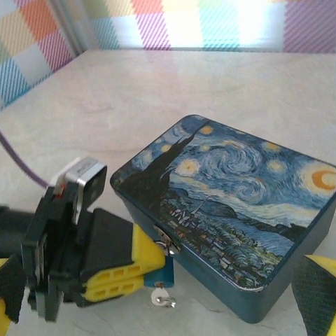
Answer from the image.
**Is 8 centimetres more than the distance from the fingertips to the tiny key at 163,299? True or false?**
False.

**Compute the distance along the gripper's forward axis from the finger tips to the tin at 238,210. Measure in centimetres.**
11.1 centimetres.

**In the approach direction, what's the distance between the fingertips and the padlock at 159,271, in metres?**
0.097 metres.

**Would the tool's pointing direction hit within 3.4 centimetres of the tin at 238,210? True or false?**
False.

